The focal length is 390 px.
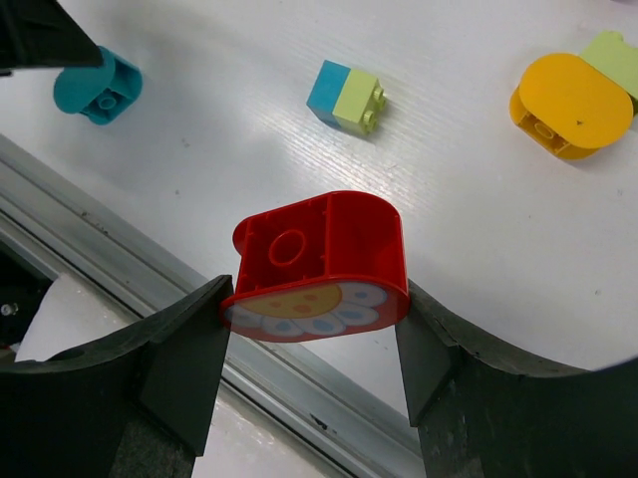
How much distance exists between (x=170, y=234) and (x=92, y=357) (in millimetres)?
256

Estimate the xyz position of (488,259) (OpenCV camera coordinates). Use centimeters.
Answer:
(10.5, 1.5, 25.5)

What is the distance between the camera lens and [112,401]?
67 millimetres

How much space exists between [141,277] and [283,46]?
0.732ft

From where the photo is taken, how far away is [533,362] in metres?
0.070

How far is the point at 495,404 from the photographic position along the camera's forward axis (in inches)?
2.25

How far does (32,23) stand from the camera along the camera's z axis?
0.221m

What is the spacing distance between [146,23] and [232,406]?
1.053ft

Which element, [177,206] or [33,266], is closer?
[177,206]

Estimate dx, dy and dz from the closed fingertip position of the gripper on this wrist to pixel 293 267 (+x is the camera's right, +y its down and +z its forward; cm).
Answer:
(-0.4, -1.0, -3.2)

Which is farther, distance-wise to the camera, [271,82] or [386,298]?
[271,82]

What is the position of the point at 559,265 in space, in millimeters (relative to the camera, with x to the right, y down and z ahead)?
(146, 18, 244)

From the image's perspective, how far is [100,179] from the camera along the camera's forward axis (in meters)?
0.334

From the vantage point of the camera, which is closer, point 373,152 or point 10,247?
point 373,152

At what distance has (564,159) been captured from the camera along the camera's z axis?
245 mm

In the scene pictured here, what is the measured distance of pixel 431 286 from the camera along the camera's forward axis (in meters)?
0.263

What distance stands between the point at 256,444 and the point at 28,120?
0.350 m

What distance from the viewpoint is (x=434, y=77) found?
0.267 metres

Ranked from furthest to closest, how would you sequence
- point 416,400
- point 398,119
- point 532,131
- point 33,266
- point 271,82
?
1. point 33,266
2. point 271,82
3. point 398,119
4. point 532,131
5. point 416,400

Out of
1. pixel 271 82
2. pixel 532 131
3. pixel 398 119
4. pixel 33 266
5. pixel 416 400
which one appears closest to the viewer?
pixel 416 400

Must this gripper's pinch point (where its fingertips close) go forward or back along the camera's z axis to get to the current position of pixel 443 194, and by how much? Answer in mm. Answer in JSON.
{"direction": "forward", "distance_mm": 114}

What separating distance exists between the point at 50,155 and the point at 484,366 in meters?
0.407

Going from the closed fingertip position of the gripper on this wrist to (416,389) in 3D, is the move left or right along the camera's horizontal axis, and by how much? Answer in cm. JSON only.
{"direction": "right", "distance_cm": 3.1}

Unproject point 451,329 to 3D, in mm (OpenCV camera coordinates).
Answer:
(30, 22, 93)

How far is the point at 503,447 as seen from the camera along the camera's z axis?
0.197 feet

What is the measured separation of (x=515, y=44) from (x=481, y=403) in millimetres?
264

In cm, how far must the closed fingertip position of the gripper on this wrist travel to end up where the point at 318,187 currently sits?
14.6
